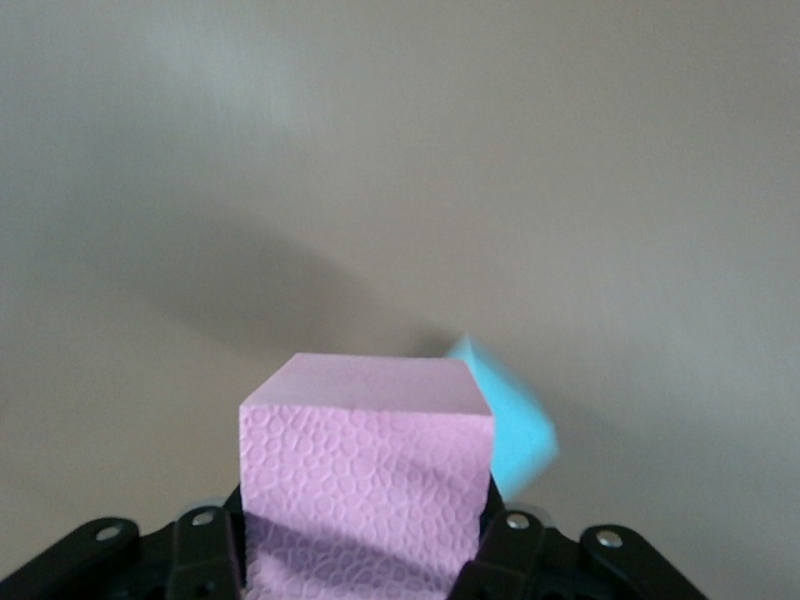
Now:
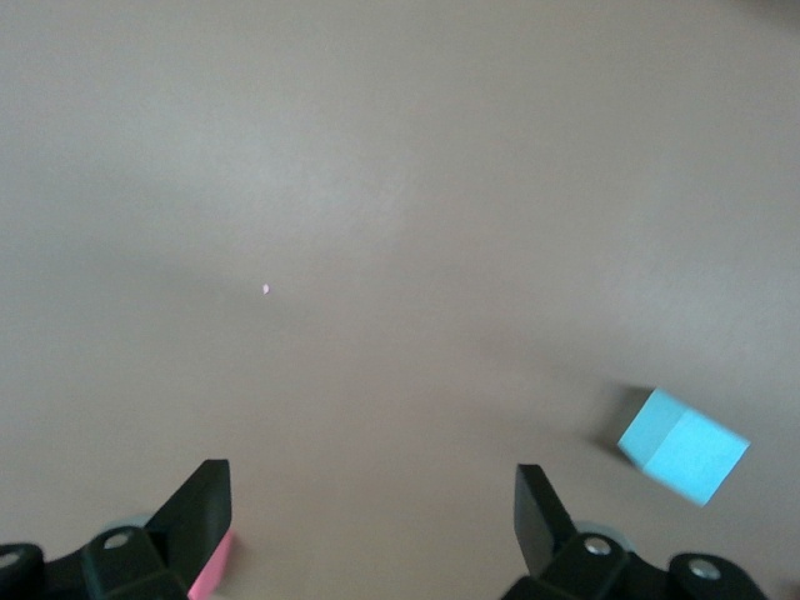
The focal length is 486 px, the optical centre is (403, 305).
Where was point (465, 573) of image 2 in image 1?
hidden
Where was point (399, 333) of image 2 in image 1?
[118, 176]
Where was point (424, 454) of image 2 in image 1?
[135, 361]
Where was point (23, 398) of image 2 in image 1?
out of view
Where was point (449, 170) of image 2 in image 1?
out of view
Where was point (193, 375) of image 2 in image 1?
out of view
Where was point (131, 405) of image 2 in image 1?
out of view
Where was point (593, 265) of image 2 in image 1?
[410, 124]
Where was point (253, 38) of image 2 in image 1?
out of view
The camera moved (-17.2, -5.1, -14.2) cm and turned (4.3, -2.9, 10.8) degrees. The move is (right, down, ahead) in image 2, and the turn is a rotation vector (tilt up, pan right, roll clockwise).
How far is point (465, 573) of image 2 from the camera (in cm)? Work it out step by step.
Match in image 1: hidden, so can't triangulate
Estimated depth ~ 48.0 cm
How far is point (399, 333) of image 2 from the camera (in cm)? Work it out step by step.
Match in image 1: (118, 176)
Lens distortion: small
Without the rotation = (118, 176) rotated by (-4.3, 2.9, -10.8) degrees = (139, 268)
Disparity in x = 139 - 399 = -260 px
Pixels from centre = 139 - 403 = -264 px
Depth = (focal length * move right - pixels from centre * move ahead) / disparity = (486 * (-17.2) - (-264) * (-14.2)) / (-260) = (-8359.2 - 3748.8) / (-260) = -12108 / (-260) = 46.6 cm
